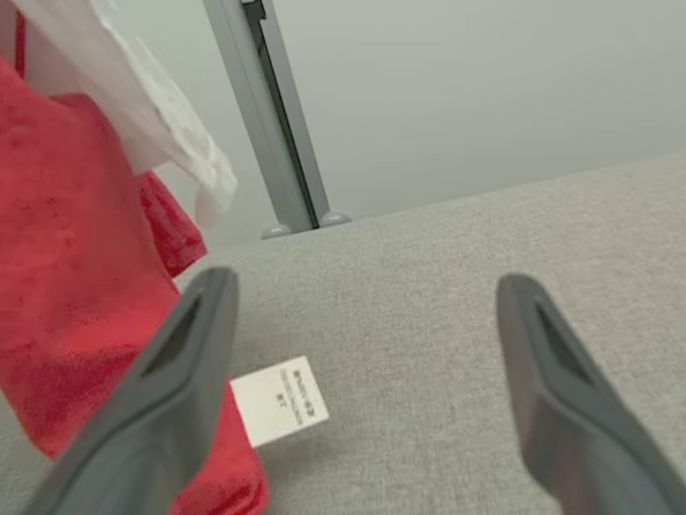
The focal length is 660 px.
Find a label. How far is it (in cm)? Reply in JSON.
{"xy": [279, 399], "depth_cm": 25.3}
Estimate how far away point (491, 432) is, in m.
0.250
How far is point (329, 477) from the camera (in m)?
0.246
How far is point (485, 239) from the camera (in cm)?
38.8
